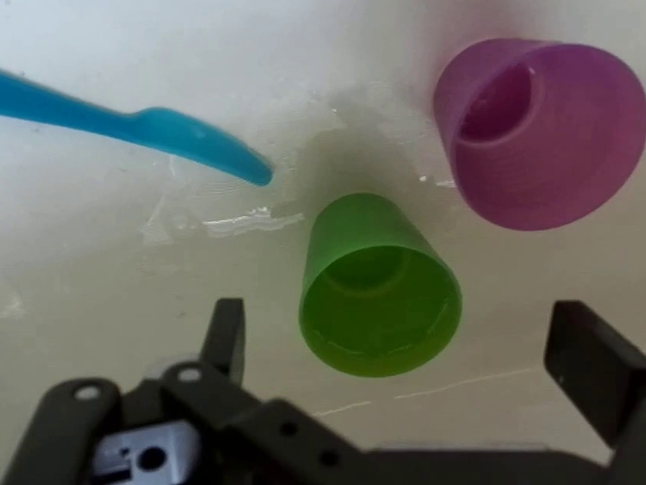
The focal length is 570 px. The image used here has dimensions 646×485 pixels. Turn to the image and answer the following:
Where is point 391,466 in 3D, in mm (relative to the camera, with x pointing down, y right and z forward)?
(33, 10, 84)

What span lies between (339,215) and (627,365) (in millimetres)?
185

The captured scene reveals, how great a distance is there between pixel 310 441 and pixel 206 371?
0.04 metres

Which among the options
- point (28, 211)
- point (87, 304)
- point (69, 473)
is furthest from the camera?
point (87, 304)

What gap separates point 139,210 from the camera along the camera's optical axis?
322 mm

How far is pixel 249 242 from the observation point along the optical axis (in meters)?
0.34

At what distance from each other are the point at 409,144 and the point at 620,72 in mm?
113

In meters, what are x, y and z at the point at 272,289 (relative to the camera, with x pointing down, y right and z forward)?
(0.029, -0.032, 0.352)

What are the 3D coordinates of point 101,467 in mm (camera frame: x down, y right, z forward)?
(38, -37, 92)

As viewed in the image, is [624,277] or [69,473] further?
[624,277]

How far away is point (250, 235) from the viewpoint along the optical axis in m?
0.33

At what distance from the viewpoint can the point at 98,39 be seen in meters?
0.28

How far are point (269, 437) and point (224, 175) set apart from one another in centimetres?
24.2

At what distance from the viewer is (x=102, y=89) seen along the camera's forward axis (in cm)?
28.8

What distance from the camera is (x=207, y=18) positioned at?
0.28 metres

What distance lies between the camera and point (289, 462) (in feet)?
0.27

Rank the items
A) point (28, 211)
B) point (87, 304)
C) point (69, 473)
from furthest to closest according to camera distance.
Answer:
point (87, 304) > point (28, 211) > point (69, 473)

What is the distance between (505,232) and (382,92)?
0.12 m

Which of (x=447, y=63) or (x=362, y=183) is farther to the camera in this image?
(x=362, y=183)

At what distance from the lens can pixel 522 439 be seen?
423mm

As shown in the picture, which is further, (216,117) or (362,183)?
(362,183)

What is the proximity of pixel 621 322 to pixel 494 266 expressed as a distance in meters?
0.10

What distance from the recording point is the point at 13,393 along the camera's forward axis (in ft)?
1.19
